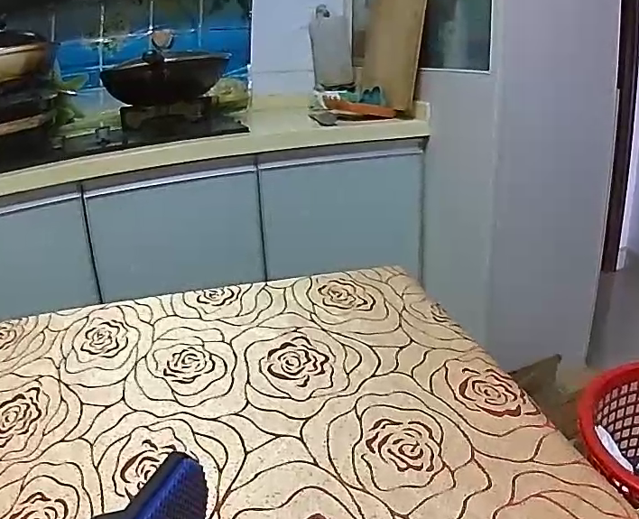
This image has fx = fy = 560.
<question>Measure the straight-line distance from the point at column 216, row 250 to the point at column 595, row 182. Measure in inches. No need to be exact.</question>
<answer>32 in.</answer>
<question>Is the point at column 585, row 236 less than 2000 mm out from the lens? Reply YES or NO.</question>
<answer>YES.</answer>
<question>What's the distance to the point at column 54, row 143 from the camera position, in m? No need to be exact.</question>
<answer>1.18 m.</answer>
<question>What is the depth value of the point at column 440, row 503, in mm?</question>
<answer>309 mm.</answer>
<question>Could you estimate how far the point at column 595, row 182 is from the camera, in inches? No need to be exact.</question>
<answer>42 in.</answer>
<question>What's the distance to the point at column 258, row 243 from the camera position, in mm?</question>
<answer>1180 mm.</answer>
